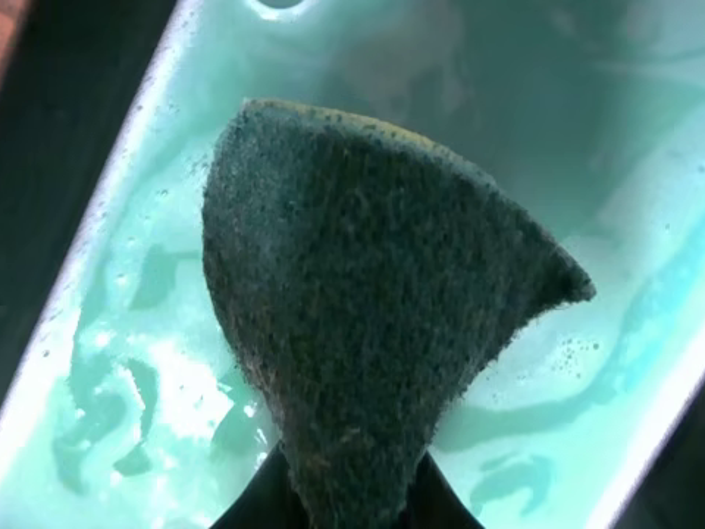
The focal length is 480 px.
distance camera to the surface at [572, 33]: 12.2cm
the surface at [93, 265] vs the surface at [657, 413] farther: the surface at [657, 413]
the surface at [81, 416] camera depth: 12.6cm
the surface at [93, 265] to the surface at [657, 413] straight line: 16.4cm
